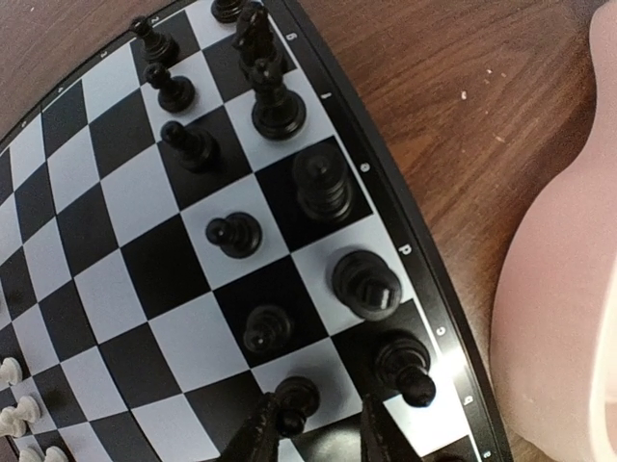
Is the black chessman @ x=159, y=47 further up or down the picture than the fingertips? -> up
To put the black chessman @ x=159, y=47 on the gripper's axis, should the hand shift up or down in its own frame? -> up
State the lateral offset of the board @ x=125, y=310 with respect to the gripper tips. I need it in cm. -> left 7.9
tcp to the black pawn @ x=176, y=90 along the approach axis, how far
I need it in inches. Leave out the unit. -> 2.3
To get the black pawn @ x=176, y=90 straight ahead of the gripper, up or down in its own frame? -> up
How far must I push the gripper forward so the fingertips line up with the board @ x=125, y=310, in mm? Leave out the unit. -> 27
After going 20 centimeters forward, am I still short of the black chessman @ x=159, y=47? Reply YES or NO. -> NO
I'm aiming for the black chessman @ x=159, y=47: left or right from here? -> left
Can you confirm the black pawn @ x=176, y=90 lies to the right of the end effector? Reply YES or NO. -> NO
